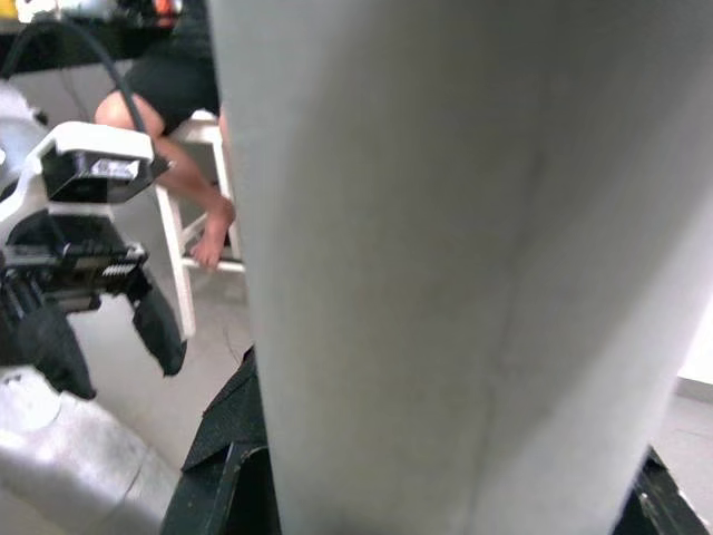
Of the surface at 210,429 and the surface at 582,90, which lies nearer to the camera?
The surface at 582,90.
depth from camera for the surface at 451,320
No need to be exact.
49 mm.
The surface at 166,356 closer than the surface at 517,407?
No.
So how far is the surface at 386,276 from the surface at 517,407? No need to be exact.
22 mm.
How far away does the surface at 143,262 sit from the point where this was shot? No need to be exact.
273 mm.
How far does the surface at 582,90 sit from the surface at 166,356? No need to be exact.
284 mm.
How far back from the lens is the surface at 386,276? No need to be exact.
48 mm.
